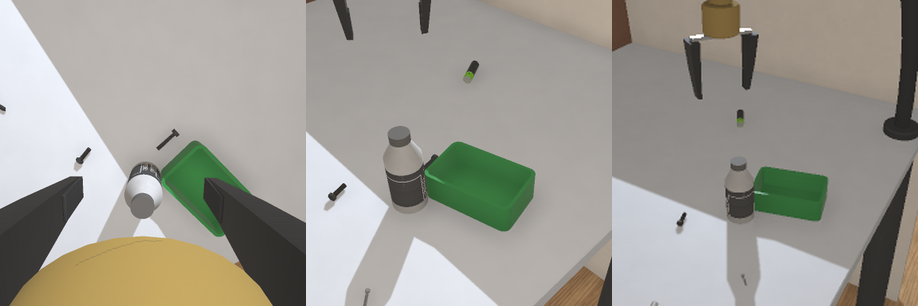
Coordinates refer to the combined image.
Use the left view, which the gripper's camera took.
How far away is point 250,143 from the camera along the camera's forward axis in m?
0.400

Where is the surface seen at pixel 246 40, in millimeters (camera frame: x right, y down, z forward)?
(149, -180, 366)

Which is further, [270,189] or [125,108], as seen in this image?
[270,189]

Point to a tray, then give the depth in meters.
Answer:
[193,180], 0.411 meters

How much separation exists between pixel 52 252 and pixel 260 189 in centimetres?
41.6

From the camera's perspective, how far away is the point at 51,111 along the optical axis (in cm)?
38.8

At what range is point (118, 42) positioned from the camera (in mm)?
366

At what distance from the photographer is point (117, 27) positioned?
0.361 metres

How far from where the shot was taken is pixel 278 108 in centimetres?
38.8

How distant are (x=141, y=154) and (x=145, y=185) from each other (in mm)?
107

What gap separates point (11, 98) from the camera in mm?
383

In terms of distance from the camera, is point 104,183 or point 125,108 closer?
point 125,108

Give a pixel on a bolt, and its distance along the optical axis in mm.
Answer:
(168, 139), 390 mm

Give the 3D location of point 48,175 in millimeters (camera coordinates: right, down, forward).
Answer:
(-192, 42, 412)

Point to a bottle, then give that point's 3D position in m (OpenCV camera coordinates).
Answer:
(143, 190), at (-0.013, 0.049, 0.299)

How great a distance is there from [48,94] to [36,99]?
24 mm

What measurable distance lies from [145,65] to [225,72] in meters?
0.132

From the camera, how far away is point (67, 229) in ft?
1.423

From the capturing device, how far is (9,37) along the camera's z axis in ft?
1.193
